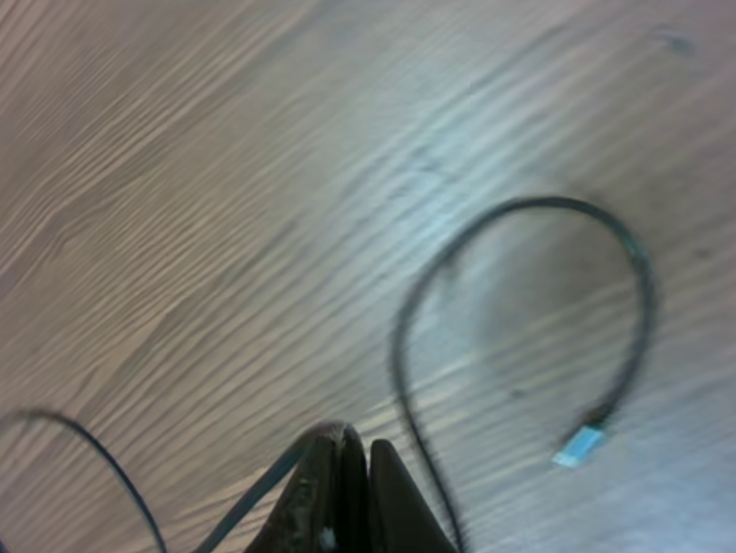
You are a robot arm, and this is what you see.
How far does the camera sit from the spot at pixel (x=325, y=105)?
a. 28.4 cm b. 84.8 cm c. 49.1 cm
a

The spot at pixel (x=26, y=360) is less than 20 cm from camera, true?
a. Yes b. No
b

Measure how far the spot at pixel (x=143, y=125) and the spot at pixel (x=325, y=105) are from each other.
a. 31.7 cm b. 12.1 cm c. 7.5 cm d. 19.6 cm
b

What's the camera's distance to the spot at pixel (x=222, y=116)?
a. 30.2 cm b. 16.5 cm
a

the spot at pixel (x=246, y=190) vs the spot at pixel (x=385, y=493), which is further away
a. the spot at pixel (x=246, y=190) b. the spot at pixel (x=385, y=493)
a

